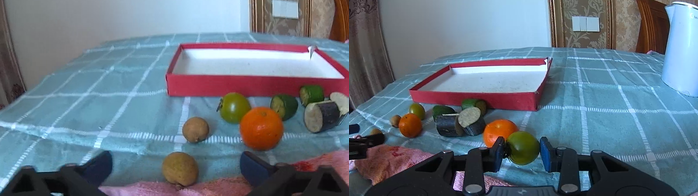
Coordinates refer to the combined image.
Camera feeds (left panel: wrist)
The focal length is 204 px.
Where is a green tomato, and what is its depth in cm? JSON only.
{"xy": [234, 107], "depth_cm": 21.4}
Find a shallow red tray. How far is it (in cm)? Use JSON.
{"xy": [259, 87], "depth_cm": 26.6}
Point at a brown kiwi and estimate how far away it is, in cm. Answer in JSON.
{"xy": [180, 169], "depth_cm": 14.8}
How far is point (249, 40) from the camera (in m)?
0.59
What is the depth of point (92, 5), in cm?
81.7
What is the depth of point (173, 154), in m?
0.16
